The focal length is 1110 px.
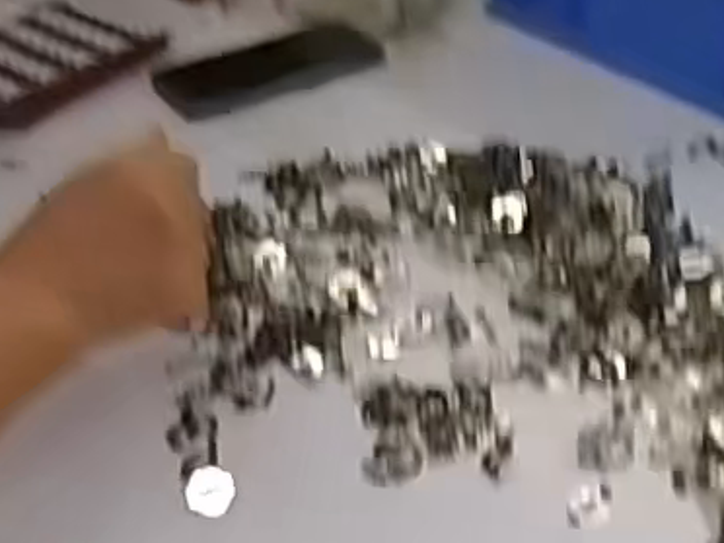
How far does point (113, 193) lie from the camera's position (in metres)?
0.45

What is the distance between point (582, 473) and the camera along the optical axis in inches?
19.03

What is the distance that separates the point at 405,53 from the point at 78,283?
1.414 ft

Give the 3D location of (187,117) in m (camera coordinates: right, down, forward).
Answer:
(-0.118, -0.104, 0.751)

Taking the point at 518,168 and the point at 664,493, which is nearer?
the point at 664,493

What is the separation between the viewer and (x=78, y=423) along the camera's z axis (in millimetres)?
508

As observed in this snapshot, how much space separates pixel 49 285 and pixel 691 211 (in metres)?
0.37

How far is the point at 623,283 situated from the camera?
0.58 meters

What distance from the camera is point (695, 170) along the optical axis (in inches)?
26.42

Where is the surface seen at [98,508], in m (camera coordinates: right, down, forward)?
(-0.122, 0.110, 0.507)

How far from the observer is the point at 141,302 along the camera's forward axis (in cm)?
46.4

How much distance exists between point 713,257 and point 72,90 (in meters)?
0.45

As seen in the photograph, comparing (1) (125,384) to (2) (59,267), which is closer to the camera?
(2) (59,267)

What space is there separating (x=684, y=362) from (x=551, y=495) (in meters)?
0.11

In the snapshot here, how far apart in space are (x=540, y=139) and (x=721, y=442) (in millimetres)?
274

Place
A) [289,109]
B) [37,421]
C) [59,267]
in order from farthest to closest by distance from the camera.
1. [289,109]
2. [37,421]
3. [59,267]

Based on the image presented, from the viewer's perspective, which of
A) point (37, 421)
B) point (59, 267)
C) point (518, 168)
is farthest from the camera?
point (518, 168)

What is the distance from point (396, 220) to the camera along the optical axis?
64.9cm

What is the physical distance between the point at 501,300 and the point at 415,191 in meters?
0.11

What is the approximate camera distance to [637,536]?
45.4 cm

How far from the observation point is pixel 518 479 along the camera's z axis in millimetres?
481

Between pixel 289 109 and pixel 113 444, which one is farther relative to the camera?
pixel 289 109

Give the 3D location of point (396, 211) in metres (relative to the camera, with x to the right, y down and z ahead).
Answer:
(0.020, -0.036, 0.657)
